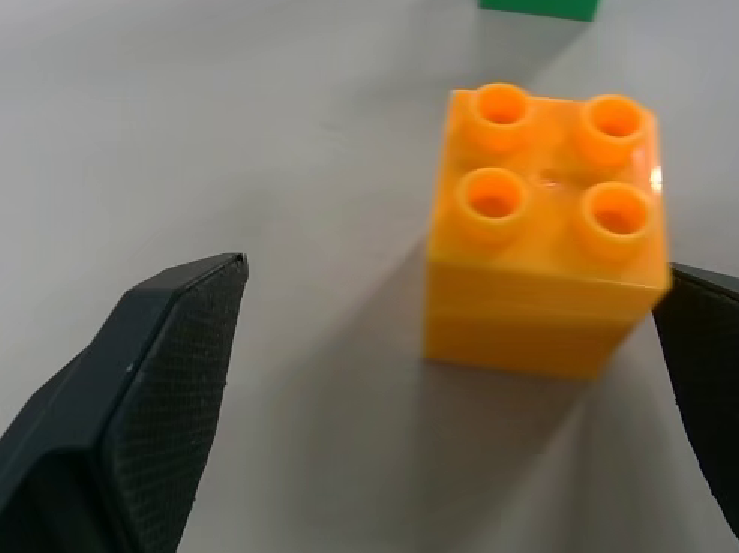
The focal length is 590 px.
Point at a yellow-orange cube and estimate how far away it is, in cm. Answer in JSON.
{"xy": [549, 230], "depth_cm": 7.8}
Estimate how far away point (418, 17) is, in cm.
16.0
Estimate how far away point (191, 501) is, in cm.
7.2
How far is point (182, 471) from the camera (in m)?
0.070
